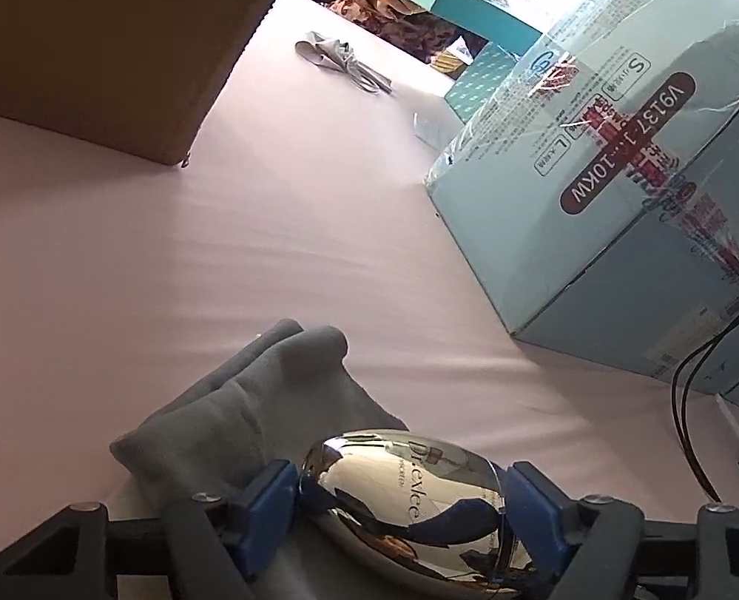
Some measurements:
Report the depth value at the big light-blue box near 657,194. 29.5 cm
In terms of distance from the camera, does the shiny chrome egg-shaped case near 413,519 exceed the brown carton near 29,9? no
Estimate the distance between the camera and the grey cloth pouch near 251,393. 15.9 cm
